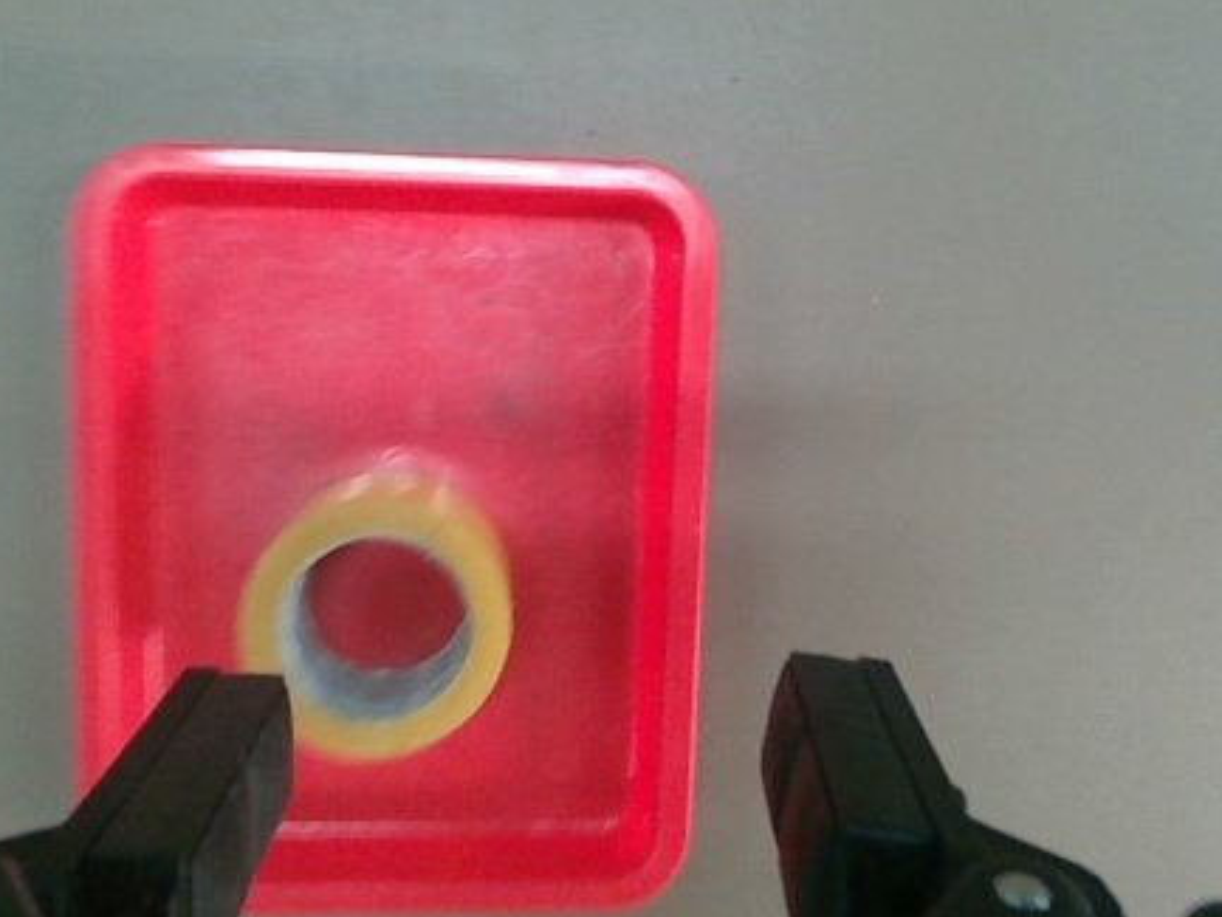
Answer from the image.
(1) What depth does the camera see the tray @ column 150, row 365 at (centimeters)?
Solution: 47.2 centimeters
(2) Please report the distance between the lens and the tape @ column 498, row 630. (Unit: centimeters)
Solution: 46.3 centimeters
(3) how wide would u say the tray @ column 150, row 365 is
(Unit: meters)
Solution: 0.266 meters
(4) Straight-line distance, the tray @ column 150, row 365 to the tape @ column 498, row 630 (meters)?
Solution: 0.189 meters
